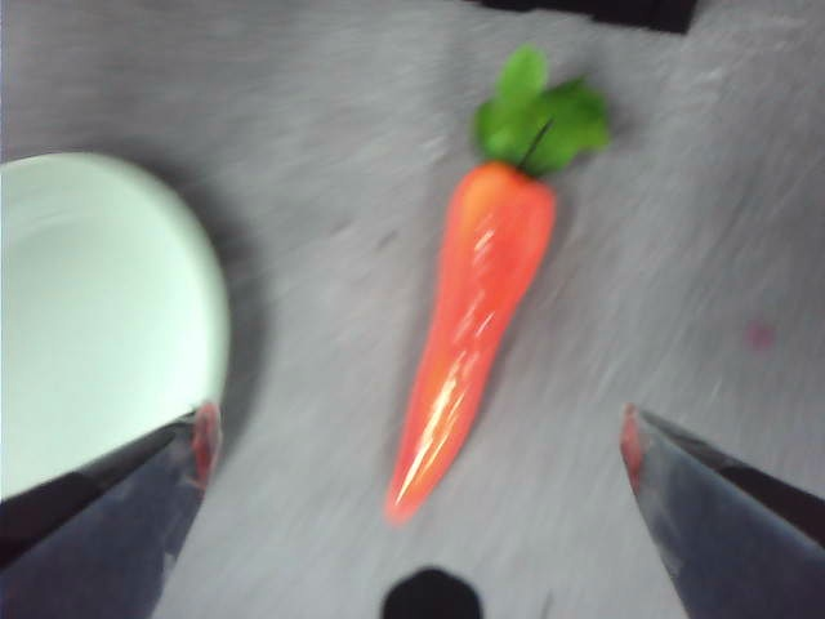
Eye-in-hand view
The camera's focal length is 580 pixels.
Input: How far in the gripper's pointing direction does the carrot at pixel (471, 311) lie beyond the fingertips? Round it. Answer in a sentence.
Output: Moving straight along its axis, the tool tip reaches the level of the carrot at pixel (471, 311) after 9 cm.
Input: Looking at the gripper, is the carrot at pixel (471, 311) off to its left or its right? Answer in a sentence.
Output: Relative to the gripper, the carrot at pixel (471, 311) is on the right.
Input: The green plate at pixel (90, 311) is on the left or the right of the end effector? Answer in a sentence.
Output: For alignment with the green plate at pixel (90, 311), the direction of travel is left.
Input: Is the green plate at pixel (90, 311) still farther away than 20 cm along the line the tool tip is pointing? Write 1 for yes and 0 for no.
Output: 0
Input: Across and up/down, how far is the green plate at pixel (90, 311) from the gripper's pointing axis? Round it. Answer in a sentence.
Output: The alignment correction needed for the green plate at pixel (90, 311) in the gripper frame is 16 cm to the left and 3 cm down.
